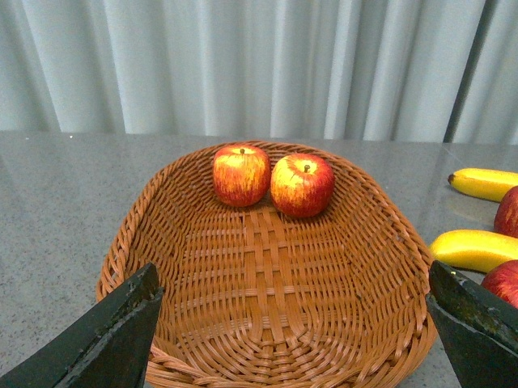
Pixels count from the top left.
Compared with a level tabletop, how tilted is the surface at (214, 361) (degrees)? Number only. 4
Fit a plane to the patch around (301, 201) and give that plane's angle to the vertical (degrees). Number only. 6
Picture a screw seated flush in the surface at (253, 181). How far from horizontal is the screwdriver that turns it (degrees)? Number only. 13
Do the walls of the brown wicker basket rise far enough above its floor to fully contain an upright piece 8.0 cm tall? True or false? False
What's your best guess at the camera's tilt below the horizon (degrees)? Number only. 29
